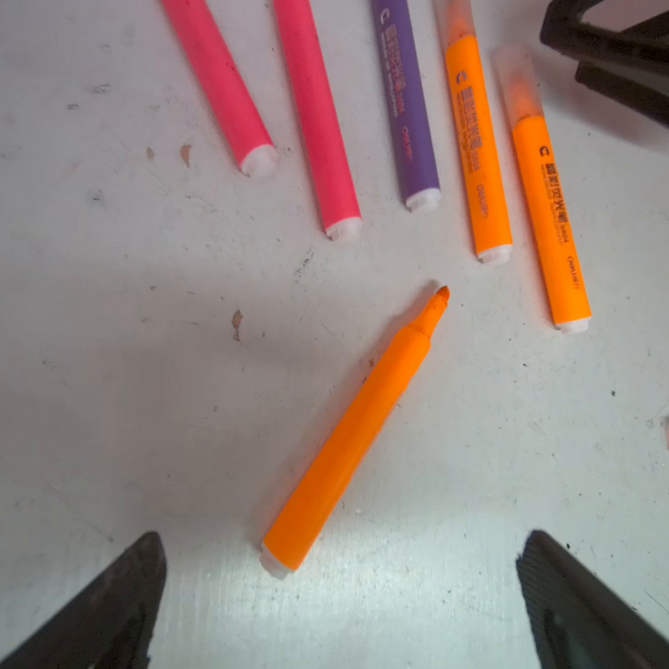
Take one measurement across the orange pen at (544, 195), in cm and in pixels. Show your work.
Physical size ≈ 14.3 cm
Edges: (510, 46), (576, 332)
Size in pixels = √((576 − 510)² + (332 − 46)²) = 294 px
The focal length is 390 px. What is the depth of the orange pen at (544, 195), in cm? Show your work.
Depth = focal length × physical size / size in pixels = 390 × 14.3 / 294 = 19.0 cm
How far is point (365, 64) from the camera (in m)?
0.173
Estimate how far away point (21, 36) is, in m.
0.134
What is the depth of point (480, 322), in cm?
17.9
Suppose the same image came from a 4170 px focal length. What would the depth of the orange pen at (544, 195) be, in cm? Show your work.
Depth = focal length × physical size / size in pixels = 4170 × 14.3 / 294 = 202.8 cm
